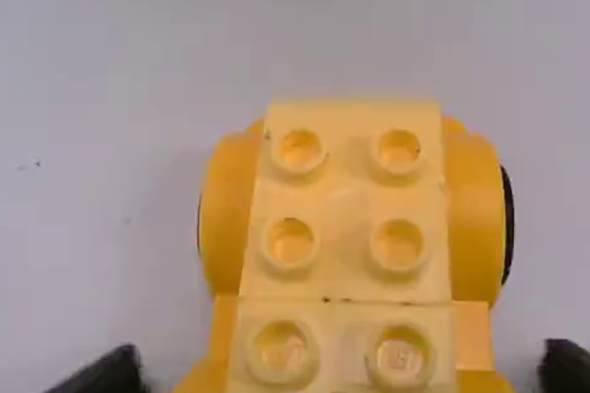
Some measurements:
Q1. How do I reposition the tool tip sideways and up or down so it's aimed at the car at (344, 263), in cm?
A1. left 0.0 cm, up 3.1 cm

